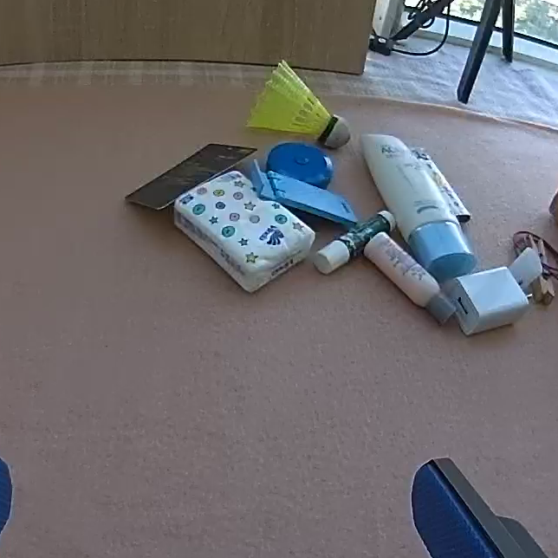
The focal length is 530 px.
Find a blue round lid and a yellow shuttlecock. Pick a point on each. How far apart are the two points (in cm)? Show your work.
Blue round lid: pixel (293, 158), depth ≈ 38.9 cm
Yellow shuttlecock: pixel (288, 107), depth ≈ 39.4 cm
Offset in the image plane ≈ 4.4 cm
Depth offset = 39.4 − 38.9 = 0.5 cm
Distance = √(offset in the image plane² + depth offset²) = √(4.4² + 0.5²) = 4.4 cm
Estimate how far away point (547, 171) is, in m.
0.44
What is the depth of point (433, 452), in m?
0.27
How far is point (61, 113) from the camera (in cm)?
42.6
